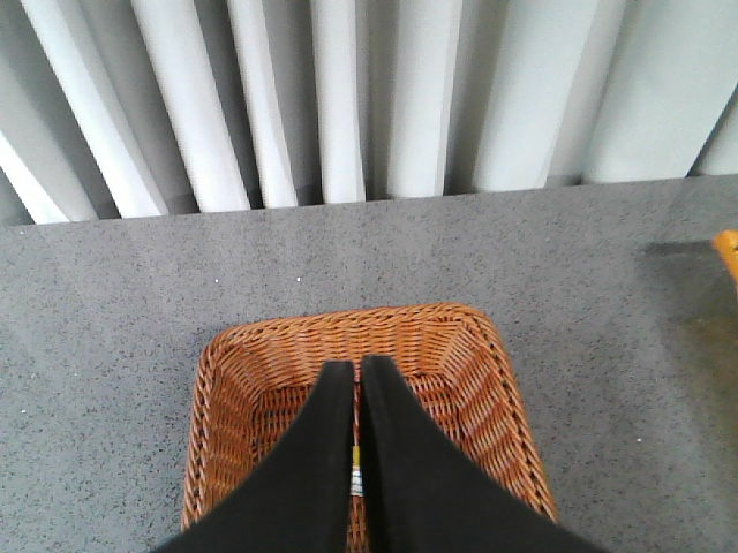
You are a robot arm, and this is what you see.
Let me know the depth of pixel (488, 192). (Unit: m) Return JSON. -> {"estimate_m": 0.682}
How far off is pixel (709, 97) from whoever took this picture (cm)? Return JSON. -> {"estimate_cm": 59.1}
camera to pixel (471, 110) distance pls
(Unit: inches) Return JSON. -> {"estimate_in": 24.5}
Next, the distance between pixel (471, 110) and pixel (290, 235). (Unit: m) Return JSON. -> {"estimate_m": 0.245}
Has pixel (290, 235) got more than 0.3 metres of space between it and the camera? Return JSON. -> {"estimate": true}
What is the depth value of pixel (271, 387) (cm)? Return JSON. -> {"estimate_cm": 49.9}
